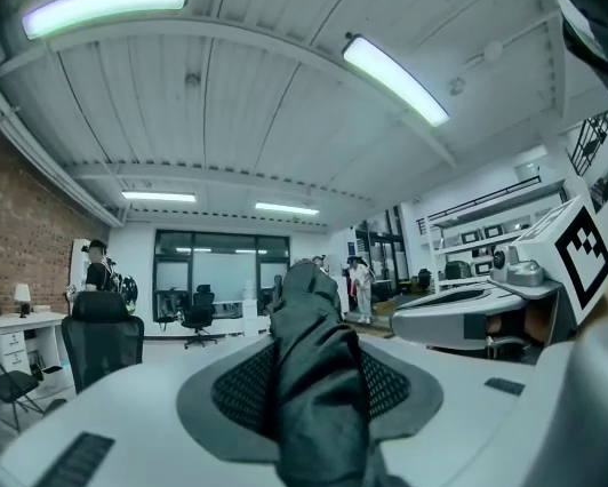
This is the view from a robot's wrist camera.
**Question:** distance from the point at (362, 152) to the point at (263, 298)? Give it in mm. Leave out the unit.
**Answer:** 3968

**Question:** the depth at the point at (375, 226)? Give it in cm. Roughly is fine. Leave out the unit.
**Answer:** 670

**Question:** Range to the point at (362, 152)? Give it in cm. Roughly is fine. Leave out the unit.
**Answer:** 230

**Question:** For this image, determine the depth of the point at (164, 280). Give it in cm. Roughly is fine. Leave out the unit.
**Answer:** 341

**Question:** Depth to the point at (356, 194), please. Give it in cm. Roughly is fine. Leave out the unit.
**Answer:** 357

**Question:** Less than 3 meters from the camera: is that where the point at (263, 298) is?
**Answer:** nope

